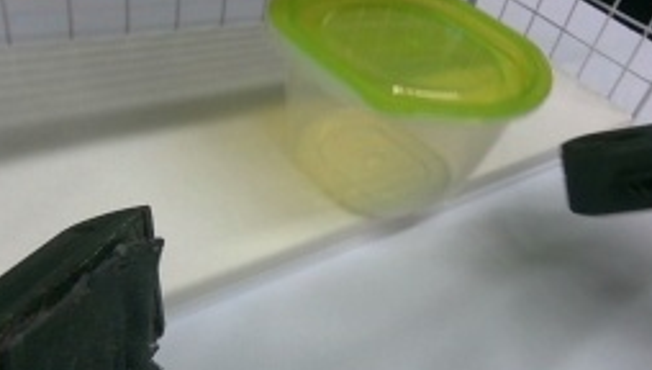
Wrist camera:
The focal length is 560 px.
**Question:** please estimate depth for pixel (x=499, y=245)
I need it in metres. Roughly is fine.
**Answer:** The camera is 0.24 metres from pixel (x=499, y=245).

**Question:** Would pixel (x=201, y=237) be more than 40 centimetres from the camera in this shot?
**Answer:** no

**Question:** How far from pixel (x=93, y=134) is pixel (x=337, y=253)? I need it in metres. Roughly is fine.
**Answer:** The distance is about 0.10 metres.

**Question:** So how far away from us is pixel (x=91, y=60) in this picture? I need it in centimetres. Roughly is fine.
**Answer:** I'd estimate 26 centimetres.

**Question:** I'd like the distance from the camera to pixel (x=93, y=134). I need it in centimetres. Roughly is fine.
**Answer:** About 22 centimetres from the camera.

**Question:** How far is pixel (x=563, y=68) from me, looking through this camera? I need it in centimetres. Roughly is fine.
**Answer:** Maybe 37 centimetres.

